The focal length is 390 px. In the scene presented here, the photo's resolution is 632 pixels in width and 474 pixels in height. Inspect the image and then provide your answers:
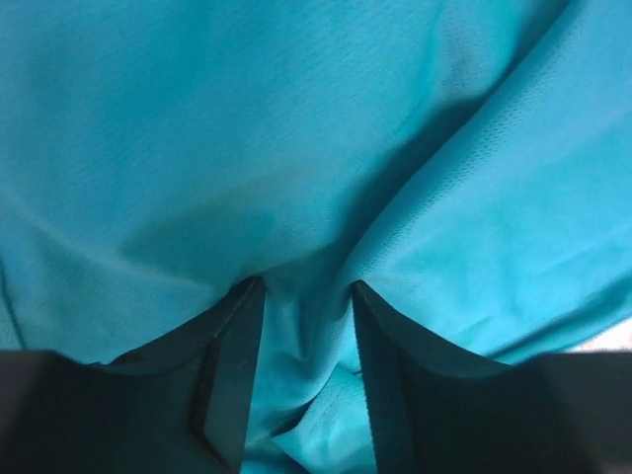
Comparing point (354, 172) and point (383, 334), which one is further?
point (354, 172)

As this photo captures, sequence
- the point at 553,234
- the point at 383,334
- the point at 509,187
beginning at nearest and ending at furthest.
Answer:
the point at 383,334, the point at 509,187, the point at 553,234

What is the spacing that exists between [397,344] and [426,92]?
0.078 meters

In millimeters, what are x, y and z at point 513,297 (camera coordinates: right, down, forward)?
(98, 27, 183)

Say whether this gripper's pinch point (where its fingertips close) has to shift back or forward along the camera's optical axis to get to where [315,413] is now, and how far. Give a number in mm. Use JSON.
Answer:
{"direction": "forward", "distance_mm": 30}

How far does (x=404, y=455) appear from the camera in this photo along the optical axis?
0.242 feet

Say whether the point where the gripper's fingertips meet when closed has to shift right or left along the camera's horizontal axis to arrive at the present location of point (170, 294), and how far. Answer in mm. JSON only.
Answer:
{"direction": "left", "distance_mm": 46}

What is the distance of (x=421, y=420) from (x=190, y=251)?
0.295ft

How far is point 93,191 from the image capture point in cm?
10.8

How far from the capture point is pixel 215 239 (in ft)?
0.414

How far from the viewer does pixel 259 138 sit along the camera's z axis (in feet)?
0.362

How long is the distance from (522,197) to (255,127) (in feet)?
0.354

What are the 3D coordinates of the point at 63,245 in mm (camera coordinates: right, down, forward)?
(-73, 1, 115)

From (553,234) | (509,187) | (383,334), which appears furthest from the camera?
(553,234)

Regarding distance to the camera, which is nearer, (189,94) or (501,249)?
(189,94)

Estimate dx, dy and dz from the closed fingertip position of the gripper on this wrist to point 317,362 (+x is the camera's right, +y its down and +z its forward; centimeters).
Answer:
(0.5, 3.2, 0.9)

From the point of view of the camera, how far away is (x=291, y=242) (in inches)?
5.21

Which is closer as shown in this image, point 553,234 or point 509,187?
point 509,187

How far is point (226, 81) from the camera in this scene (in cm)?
10.3

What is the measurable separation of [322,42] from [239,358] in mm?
90

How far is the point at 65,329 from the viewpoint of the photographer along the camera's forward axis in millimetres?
130

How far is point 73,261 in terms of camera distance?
11.9 centimetres

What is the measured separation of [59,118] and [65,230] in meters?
0.032

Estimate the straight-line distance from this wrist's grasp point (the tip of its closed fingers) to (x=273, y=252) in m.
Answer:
0.024

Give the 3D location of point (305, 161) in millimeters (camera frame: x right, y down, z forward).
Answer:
(-1, -24, 118)

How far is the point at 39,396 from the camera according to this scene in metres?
0.035

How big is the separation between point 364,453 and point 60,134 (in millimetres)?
206
